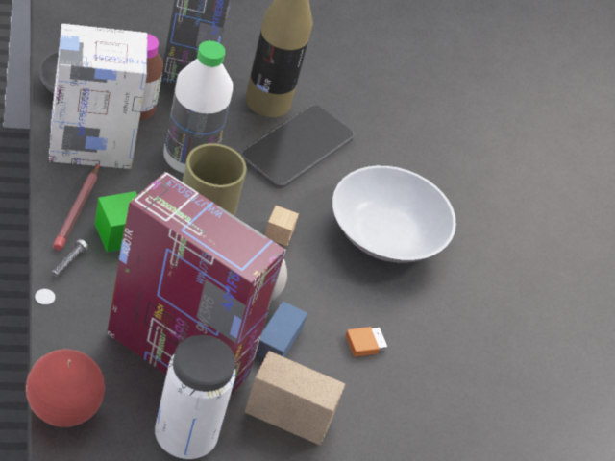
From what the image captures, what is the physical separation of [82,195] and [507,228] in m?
0.527

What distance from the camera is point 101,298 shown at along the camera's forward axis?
1.644 metres

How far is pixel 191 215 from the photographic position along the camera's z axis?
4.803 feet

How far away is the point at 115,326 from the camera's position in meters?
1.594

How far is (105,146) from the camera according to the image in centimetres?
175.2

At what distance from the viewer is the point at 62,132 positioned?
1.729 meters

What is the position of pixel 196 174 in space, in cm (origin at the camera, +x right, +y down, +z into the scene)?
(-12.9, -6.6, 172.9)

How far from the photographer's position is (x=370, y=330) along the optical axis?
5.501 feet

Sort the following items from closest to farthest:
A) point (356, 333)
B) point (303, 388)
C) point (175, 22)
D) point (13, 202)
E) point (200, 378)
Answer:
point (200, 378), point (303, 388), point (356, 333), point (175, 22), point (13, 202)

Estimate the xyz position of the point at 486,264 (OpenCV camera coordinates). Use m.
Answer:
(0.217, 0.041, 1.798)

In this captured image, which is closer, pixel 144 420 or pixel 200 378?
pixel 200 378

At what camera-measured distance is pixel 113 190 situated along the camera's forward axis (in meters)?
1.755

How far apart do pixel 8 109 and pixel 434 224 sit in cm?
109.2

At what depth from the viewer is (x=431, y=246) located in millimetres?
1776

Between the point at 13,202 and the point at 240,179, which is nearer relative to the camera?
the point at 240,179

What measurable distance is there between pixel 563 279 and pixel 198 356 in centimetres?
55.6

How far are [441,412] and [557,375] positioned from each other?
0.526 feet
